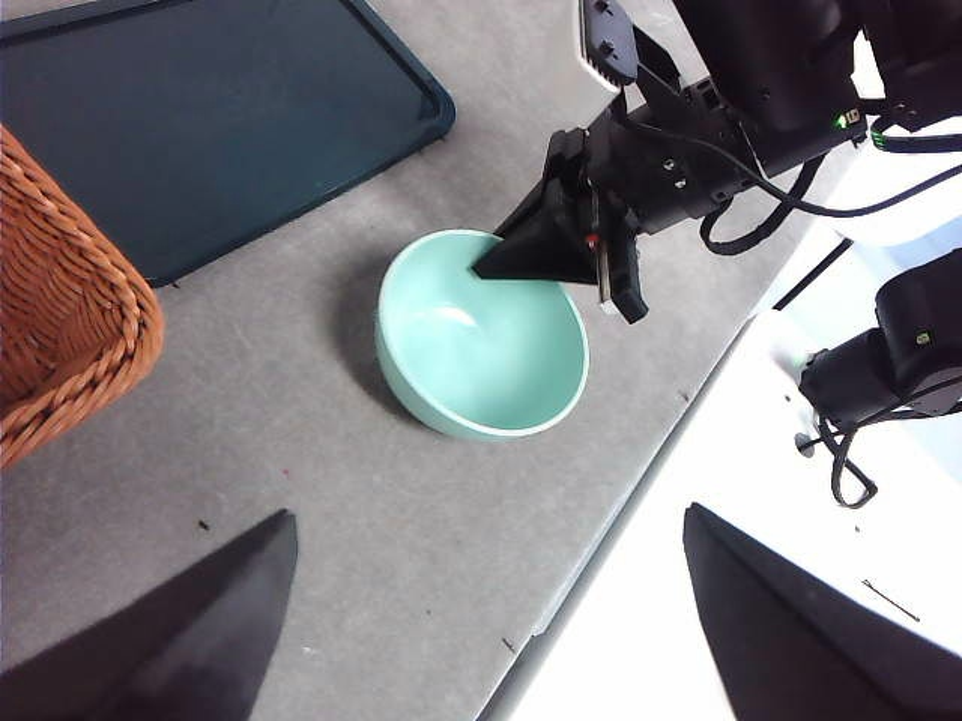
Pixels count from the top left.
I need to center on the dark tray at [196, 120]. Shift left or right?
Looks like left.
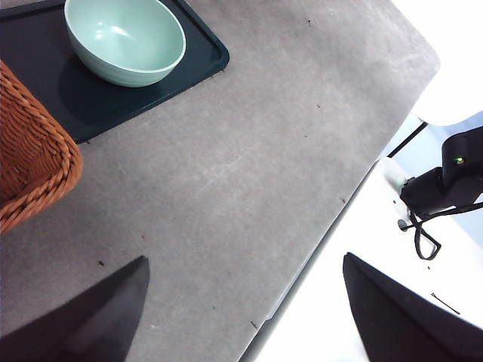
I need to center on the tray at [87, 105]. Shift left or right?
Looks like left.
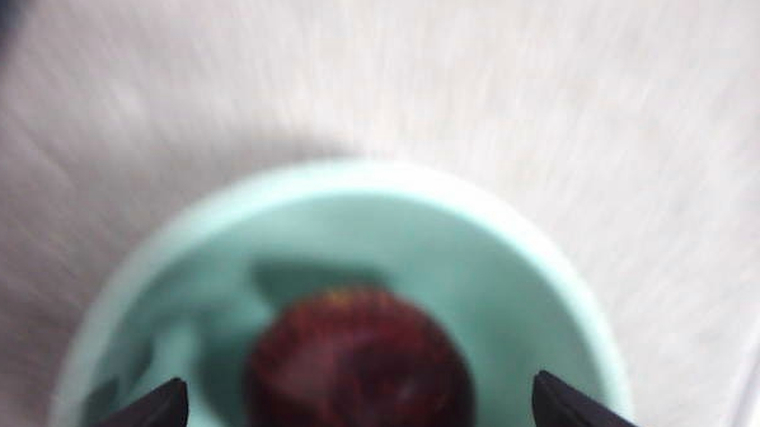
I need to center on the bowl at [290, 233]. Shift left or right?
Looks like left.
